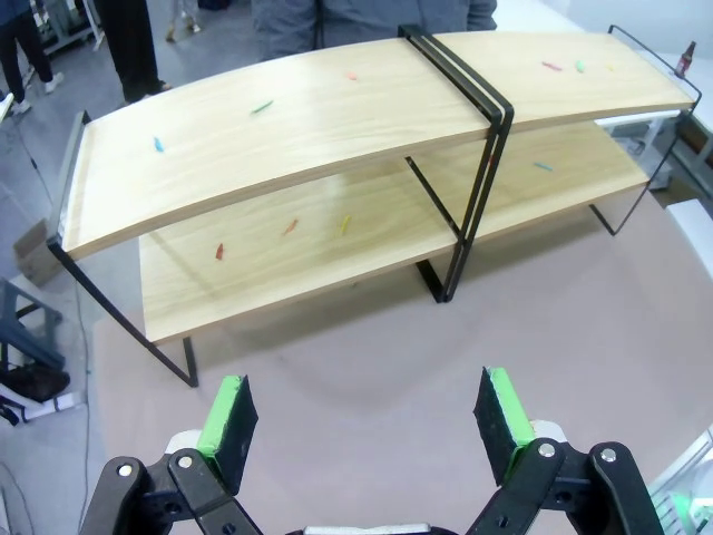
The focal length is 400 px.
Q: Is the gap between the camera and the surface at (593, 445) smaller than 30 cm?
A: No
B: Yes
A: A
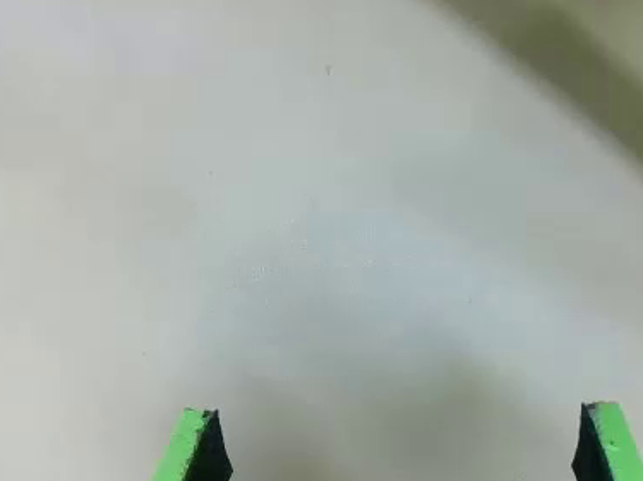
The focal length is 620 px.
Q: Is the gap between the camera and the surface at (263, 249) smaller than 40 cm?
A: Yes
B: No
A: A
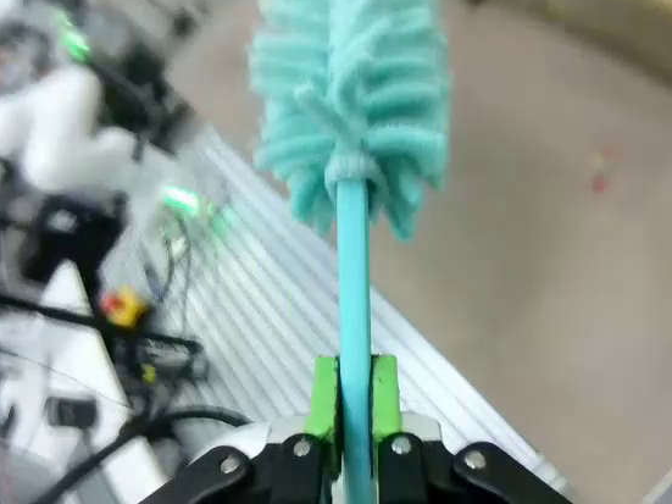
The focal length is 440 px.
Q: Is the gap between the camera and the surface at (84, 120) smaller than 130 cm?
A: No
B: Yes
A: B
